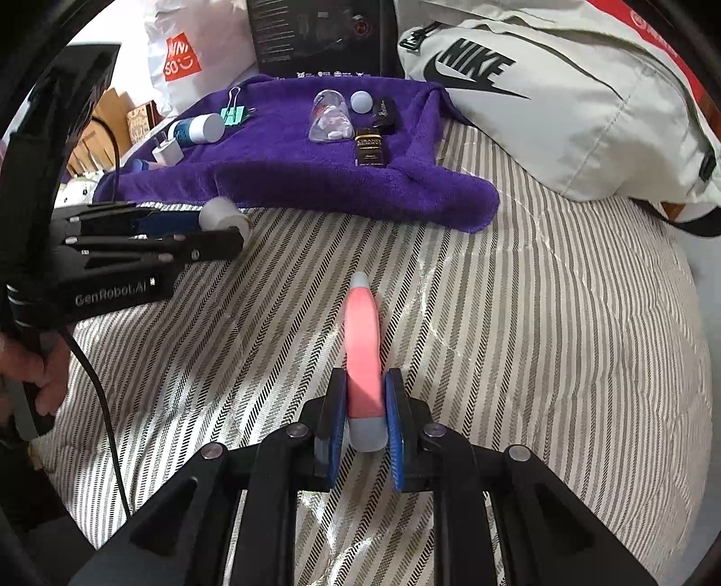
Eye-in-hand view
[request] Let's figure out how wide the pink tube @ 363,356 is. I need it in metres. Format: JSON
[reply] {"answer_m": 0.016}
[request] What depth would a depth sensor at the camera report for the pink tube @ 363,356? I need it in metres. Format: JSON
[reply] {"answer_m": 0.121}
